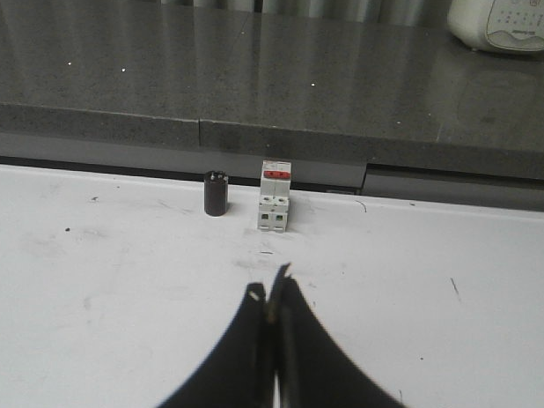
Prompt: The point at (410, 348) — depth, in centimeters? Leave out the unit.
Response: 41.2

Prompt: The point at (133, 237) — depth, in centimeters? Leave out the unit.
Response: 50.5

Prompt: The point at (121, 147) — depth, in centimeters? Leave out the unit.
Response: 58.6

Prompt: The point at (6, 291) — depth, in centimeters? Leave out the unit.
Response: 42.6

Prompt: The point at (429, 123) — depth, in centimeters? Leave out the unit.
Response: 59.6

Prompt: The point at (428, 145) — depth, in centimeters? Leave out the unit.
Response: 55.3

